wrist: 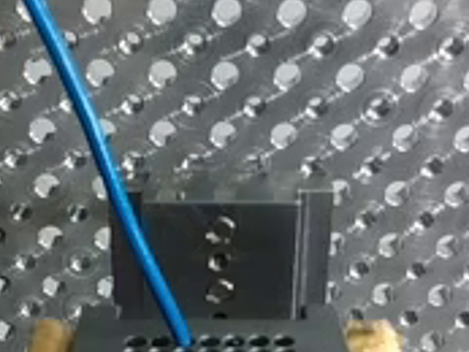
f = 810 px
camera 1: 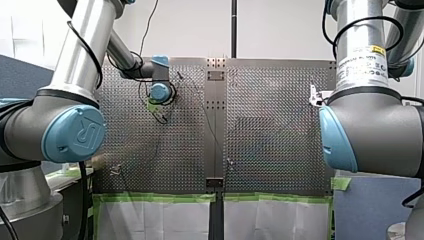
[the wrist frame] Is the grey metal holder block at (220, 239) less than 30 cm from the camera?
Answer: Yes
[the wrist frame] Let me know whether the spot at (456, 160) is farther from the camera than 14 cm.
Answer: Yes
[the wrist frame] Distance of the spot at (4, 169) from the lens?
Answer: 27.4 cm
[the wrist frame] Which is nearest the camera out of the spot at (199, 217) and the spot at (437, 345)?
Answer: The spot at (199, 217)
